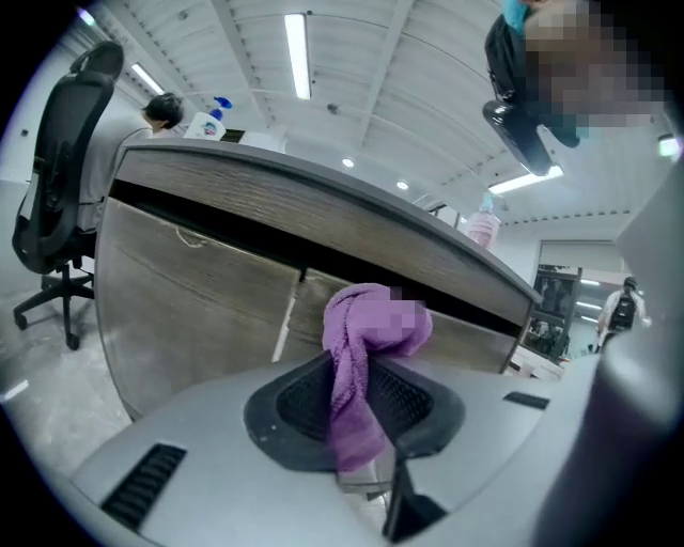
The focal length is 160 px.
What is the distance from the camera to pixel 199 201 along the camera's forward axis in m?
0.122

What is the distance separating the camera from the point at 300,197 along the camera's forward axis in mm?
136

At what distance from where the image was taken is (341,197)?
0.459 ft

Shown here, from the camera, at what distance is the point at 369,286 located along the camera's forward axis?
109mm

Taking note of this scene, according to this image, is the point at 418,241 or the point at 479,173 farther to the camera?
the point at 479,173

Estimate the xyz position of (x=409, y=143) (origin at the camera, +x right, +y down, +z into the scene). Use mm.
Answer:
(1057, -2088, 2092)

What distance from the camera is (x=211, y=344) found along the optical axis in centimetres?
14.3

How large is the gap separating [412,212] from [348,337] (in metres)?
0.126

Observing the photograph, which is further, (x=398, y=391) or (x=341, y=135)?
(x=341, y=135)

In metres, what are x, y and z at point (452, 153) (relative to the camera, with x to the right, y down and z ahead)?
(1.675, -1.854, 1.880)

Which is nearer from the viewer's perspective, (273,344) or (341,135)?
(273,344)

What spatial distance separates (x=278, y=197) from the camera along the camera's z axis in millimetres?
133

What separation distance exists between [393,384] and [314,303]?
10.1cm

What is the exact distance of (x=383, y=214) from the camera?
14.6 cm

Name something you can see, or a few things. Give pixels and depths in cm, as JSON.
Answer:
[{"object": "countertop", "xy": [329, 178], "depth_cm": 13.3}, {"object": "grey wood-grain cabinet door", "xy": [203, 288], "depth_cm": 13.6}, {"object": "bunched purple towelling cloth", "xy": [360, 321], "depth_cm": 9.8}]

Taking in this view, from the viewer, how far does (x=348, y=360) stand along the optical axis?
93 mm

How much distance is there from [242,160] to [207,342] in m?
0.198

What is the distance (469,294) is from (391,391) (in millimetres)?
164
